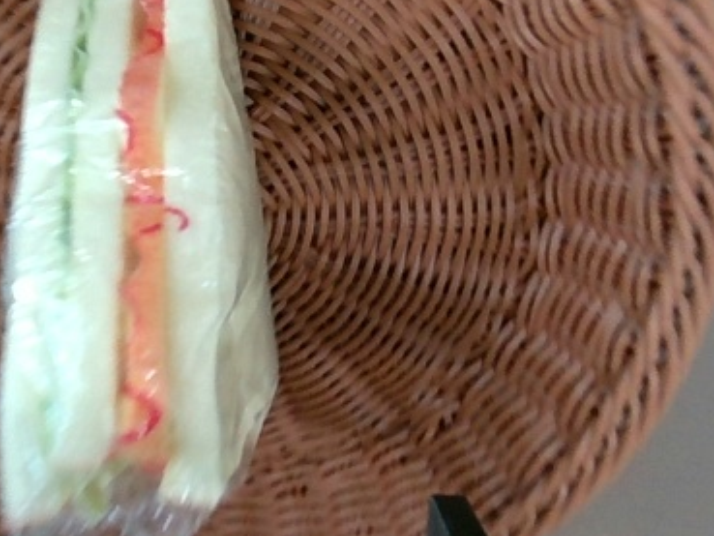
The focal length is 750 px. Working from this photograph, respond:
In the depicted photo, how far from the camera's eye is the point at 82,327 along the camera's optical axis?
153 mm

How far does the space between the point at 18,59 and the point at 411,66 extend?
123mm

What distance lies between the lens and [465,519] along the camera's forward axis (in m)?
0.137

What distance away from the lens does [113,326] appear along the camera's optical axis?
0.505 feet

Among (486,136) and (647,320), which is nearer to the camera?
(647,320)

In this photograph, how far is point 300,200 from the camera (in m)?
0.250

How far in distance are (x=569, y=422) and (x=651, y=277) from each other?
0.054 meters

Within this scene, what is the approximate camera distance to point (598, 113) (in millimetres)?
217

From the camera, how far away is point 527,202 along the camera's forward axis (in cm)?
25.0

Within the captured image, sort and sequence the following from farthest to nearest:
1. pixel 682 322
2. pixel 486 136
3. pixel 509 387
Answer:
pixel 509 387 → pixel 486 136 → pixel 682 322

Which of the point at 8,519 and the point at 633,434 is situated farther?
the point at 633,434

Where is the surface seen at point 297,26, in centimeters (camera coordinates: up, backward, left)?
(7.4, -22.8, 1.9)

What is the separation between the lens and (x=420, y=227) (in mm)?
251

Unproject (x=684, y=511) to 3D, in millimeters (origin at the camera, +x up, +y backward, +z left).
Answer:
(-97, -314, -129)

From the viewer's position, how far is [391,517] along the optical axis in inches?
10.68

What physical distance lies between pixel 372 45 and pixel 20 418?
14.7 centimetres

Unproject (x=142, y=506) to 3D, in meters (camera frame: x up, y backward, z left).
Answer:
(-0.049, -0.151, 0.044)

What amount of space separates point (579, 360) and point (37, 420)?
16.3cm

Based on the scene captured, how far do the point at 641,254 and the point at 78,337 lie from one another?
0.504ft

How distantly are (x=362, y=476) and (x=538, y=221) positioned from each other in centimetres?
11.3

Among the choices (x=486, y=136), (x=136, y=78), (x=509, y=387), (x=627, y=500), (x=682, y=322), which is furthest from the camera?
(x=627, y=500)

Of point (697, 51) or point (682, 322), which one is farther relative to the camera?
point (682, 322)

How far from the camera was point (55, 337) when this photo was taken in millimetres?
153
